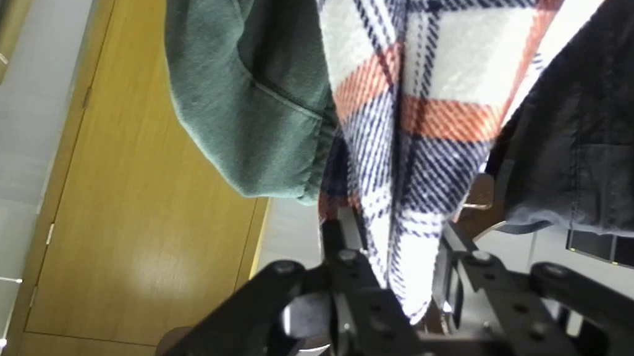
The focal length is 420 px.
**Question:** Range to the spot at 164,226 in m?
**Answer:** Looks like 2.12 m.

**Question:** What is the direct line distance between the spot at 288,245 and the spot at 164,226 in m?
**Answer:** 0.69 m

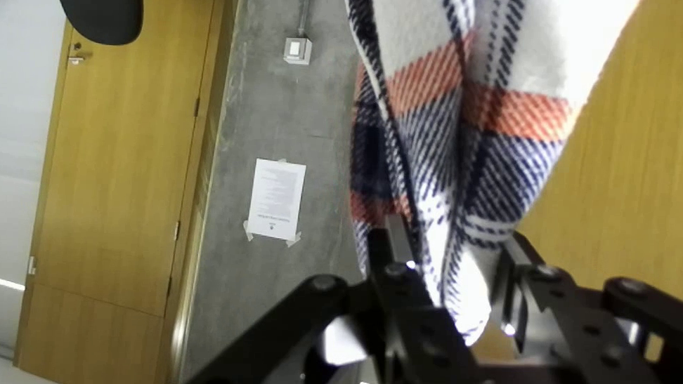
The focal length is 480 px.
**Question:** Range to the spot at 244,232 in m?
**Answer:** Looks like 1.90 m.

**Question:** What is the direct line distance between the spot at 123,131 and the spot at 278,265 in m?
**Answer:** 1.39 m

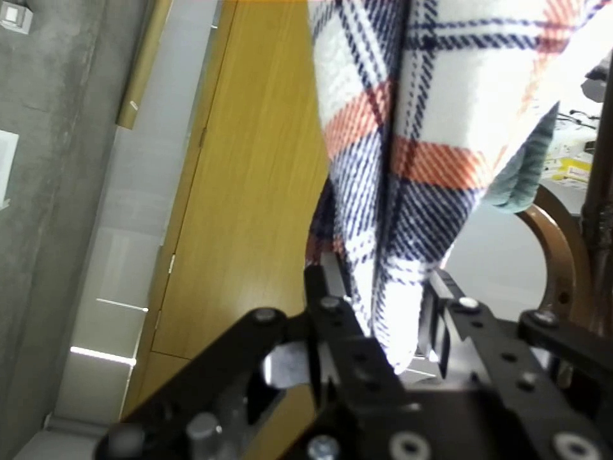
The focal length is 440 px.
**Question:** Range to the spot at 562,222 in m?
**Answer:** Looks like 0.33 m.

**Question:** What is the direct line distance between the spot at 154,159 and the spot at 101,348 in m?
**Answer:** 1.03 m

